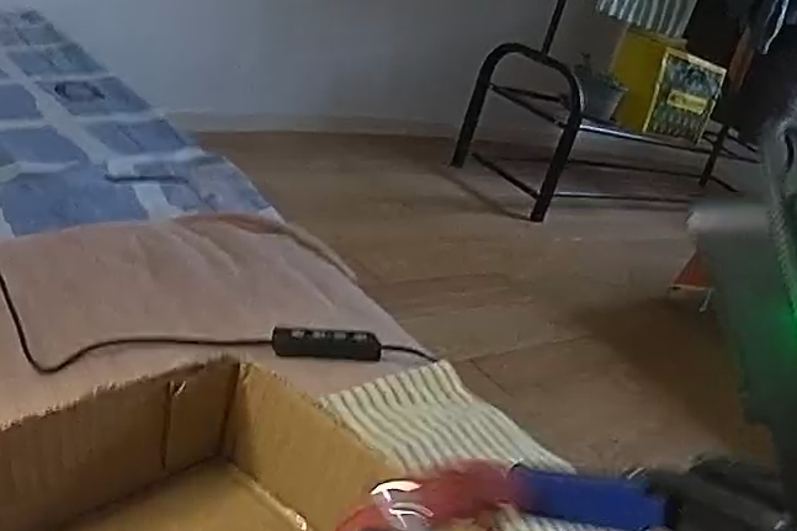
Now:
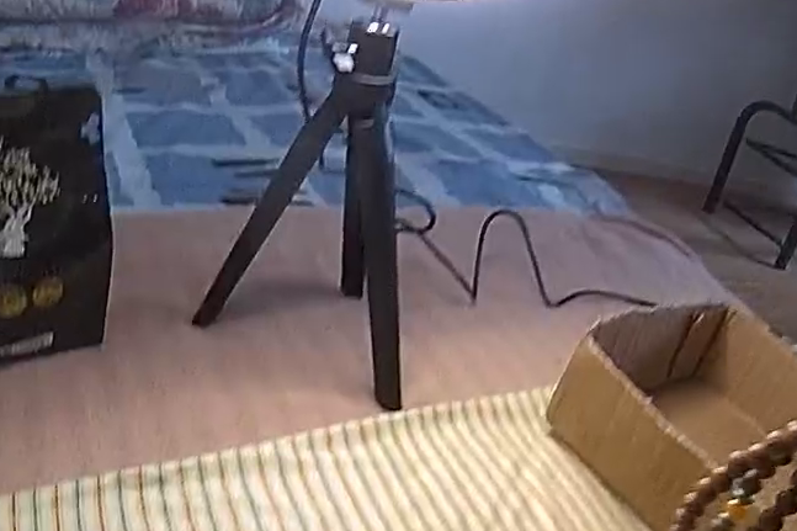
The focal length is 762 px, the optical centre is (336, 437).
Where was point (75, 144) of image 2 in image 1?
out of view
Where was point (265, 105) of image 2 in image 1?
out of view
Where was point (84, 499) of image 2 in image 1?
out of view
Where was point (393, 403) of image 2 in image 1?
out of view
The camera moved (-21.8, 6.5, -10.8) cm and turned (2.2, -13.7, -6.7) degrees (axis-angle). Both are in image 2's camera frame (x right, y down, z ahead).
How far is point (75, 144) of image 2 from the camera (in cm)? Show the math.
Same point in image 1: out of view, so can't triangulate
Depth ≈ 34.9 cm
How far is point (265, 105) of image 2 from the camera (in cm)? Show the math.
Same point in image 1: out of view, so can't triangulate
Depth ≈ 86.3 cm
